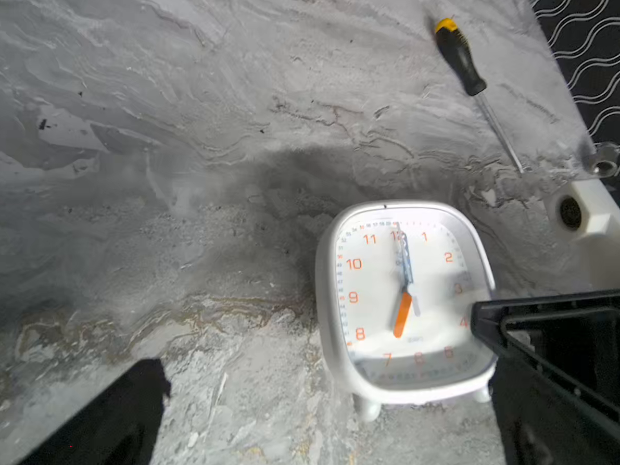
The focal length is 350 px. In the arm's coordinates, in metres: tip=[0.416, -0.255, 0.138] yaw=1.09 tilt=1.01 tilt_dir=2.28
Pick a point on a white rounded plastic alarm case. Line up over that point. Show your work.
White rounded plastic alarm case: pixel (403, 271)
Going straight down, the gripper lands at: (218, 371)
Error right in the picture ≈ 0.080 m
Error up in the picture ≈ 0.047 m
Picture right, in the arm's axes = (cos(yaw), sin(yaw)) = (cos(1.09), sin(1.09)) = (0.462, 0.887)
Picture up, in the arm's axes = (-sin(yaw), cos(yaw)) = (-0.887, 0.462)
Move = error right × picture right + error up × picture up = 0.080 × (0.462, 0.887) + 0.047 × (-0.887, 0.462) = (-0.005, 0.093) m
Target = tip + move = (0.416, -0.255) + (-0.005, 0.093) = (0.411, -0.162) m
Length of the move = √((-0.005)² + 0.093²) = 0.093 m
Lined up before moving (within 0.02 m)? 0.093 ≥ 0.02, so no
